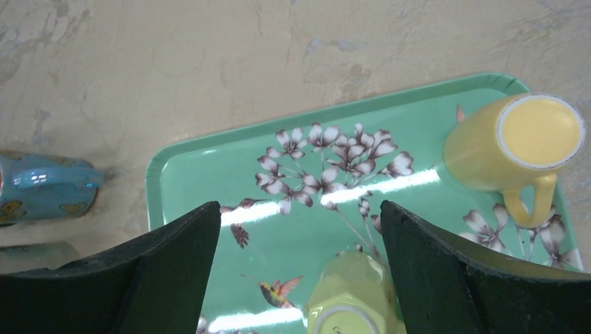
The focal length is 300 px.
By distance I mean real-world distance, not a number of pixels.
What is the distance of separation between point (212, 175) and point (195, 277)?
0.273 meters

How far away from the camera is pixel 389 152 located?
0.332 metres

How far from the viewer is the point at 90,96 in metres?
0.437

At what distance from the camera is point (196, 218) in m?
0.115

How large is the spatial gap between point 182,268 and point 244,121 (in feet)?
0.956

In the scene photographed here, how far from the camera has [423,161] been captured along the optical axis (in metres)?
0.323

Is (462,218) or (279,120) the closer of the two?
(462,218)

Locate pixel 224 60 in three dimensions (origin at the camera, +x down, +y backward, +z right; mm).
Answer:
(-144, -392, -99)

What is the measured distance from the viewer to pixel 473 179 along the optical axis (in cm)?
27.9

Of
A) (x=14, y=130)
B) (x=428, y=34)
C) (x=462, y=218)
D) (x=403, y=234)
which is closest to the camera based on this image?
(x=403, y=234)

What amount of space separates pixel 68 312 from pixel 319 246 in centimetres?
29.6

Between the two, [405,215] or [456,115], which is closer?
[405,215]

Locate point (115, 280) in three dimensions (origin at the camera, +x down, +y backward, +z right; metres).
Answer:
(0.025, -0.070, -0.043)

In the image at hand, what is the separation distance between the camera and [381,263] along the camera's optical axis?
0.323 metres

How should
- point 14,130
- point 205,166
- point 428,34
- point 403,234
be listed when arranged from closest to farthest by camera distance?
point 403,234 < point 428,34 < point 205,166 < point 14,130

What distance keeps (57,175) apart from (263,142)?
0.228 metres

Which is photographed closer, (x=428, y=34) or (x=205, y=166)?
(x=428, y=34)

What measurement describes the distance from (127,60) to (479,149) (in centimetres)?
45.6

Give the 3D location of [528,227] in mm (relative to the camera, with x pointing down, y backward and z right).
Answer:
(51, -269, 205)

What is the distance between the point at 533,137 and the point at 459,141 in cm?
6.8

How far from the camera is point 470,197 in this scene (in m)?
0.310

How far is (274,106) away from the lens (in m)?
0.371

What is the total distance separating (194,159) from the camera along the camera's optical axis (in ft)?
1.267
